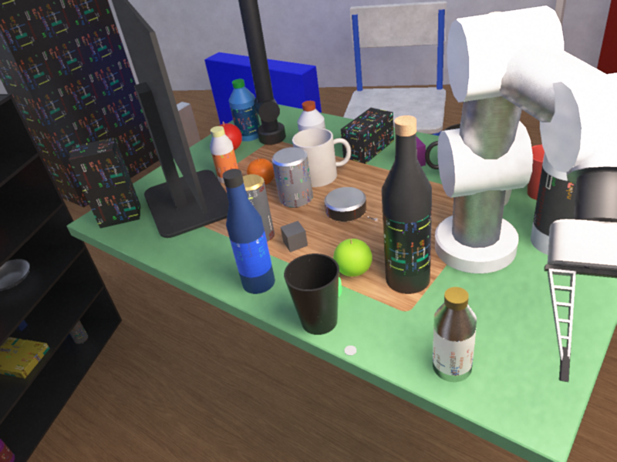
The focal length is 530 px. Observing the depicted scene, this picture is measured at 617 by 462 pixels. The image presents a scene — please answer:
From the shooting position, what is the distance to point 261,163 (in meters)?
1.191

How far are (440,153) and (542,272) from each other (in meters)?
0.265

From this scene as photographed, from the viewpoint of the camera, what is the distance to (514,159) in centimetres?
79.8

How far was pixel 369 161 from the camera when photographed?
49.22 inches

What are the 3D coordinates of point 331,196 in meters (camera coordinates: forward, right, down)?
(1.091, 0.047, -0.070)

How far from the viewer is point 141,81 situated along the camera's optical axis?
3.868 feet

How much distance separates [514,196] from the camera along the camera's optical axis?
107.3cm

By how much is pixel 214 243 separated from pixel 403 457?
0.954 m

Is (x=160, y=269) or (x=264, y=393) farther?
(x=264, y=393)

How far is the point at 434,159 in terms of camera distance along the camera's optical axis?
1222 mm

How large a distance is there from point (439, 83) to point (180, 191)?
1714 mm

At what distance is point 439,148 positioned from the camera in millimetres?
879

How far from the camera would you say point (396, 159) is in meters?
0.773

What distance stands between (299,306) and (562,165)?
41.0 cm

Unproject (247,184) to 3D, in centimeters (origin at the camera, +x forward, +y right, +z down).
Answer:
(98.0, -11.3, -8.6)

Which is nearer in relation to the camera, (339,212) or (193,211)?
(339,212)

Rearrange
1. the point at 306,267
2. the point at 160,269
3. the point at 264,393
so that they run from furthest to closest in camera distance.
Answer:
the point at 264,393
the point at 160,269
the point at 306,267
